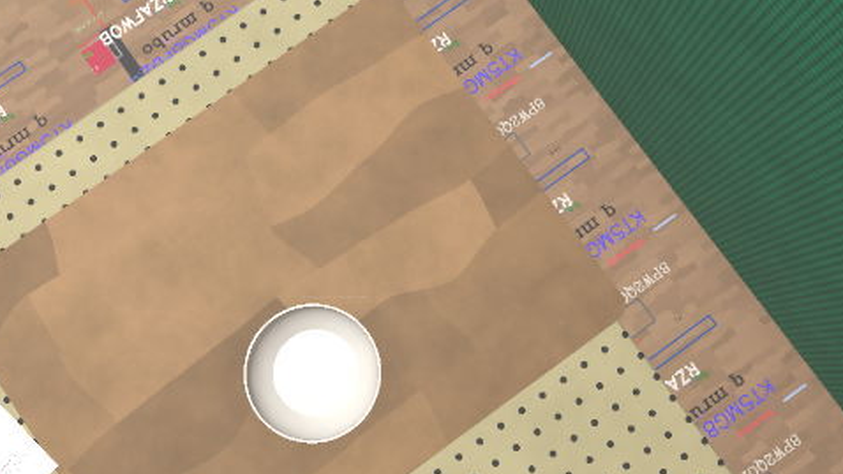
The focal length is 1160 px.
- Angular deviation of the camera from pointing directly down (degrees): 7°
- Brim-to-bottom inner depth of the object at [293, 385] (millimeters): 28 millimetres
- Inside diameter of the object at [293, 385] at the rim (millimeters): 106 millimetres
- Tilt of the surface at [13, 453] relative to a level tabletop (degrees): 8°
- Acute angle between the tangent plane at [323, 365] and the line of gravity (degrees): 90°
